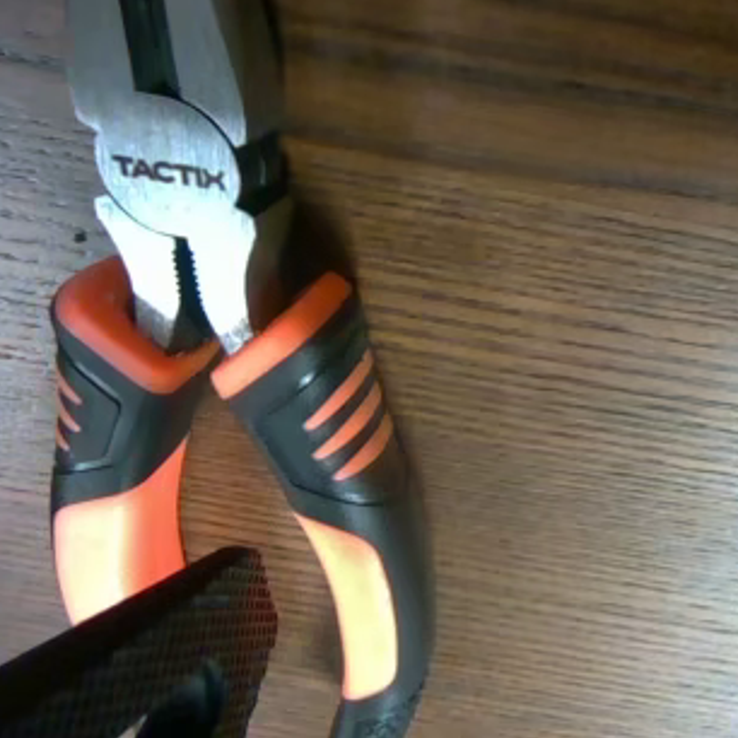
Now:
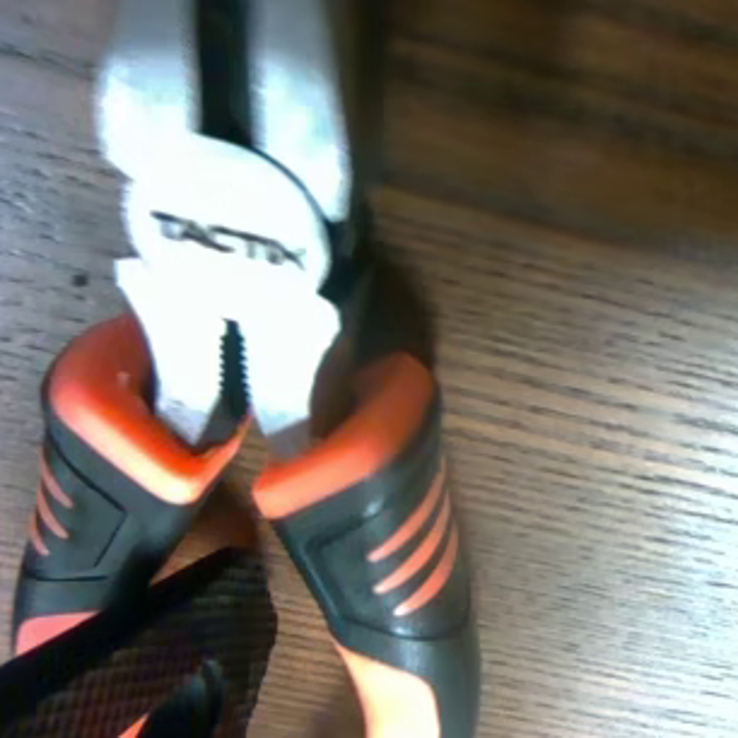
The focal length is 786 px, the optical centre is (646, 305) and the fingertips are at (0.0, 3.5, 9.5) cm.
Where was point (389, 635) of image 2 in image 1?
[333, 500]
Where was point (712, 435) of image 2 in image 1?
[587, 332]
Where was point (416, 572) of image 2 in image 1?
[349, 441]
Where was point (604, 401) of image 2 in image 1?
[492, 308]
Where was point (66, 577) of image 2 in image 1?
[84, 468]
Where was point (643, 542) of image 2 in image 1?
[546, 437]
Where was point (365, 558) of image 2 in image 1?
[302, 426]
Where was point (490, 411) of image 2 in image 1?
[403, 324]
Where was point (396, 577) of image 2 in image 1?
[332, 445]
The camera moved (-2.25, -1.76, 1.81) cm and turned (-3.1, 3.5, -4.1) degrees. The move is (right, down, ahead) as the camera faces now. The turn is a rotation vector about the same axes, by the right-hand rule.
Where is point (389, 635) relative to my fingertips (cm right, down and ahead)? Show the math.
In image 1: (333, 500)
Lens distortion: small
With the camera's turn undone = (333, 500) rotated by (3.1, -3.5, 4.1) degrees = (268, 435)
Disparity in y = 435 - 635 = -200 px
Pixels from centre = 435 - 305 = 130 px
Depth = (focal length · move down - pixels from centre · move ahead) / disparity = (786 · (-1.76) - 130 · 1.81) / (-200) = (-1383.36 - 235.3) / (-200) = -1618.66 / (-200) = 8.1 cm
Right of the camera = (x - centre x) · depth / focal length = (389 - 646) · 8.1 / 786 = -2.6 cm
Down from the camera = (y - centre y) · depth / focal length = (635 - 305) · 8.1 / 786 = 3.4 cm
Offset = (right, down, depth) - fingertips = (-2.6, 3.4, 8.1) - (0.0, 3.5, 9.5) = (-2.6, -0.1, -1.4) cm
Between the fingers? maybe
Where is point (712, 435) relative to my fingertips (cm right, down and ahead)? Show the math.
In image 1: (587, 332)
Lens distortion: small
With the camera's turn undone = (587, 332) rotated by (3.1, -3.5, 4.1) degrees = (538, 283)
Disparity in x = 538 - 712 = -174 px
Pixels from centre = 538 - 646 = -108 px
Depth = (focal length · move right - pixels from centre · move ahead) / disparity = (786 · (-2.25) - (-108) · 1.81) / (-174) = (-1768.5 - (-195.48)) / (-174) = -1573.02 / (-174) = 9.0 cm
Right of the camera = (x - centre x) · depth / focal length = (712 - 646) · 9.0 / 786 = 0.8 cm
Down from the camera = (y - centre y) · depth / focal length = (435 - 305) · 9.0 / 786 = 1.5 cm
Offset = (right, down, depth) - fingertips = (0.8, 1.5, 9.0) - (0.0, 3.5, 9.5) = (0.8, -2.0, -0.5) cm
Between the fingers? no
